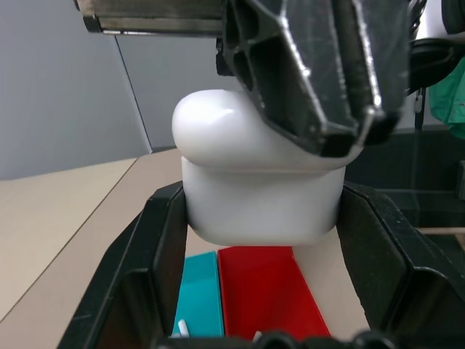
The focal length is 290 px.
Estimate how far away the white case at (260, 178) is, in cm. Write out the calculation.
Actual size: about 4.9 cm
Edge pixels: (180, 152), (338, 204)
Size in the image = sqrt((338 - 180)^2 + (204 - 152)^2) = 166 px
Depth = focal length * actual size / size in the image = 290 * 4.9 / 166 = 8.6 cm
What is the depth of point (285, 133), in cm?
5.5
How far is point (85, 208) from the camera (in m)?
0.488
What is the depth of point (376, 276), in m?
0.067
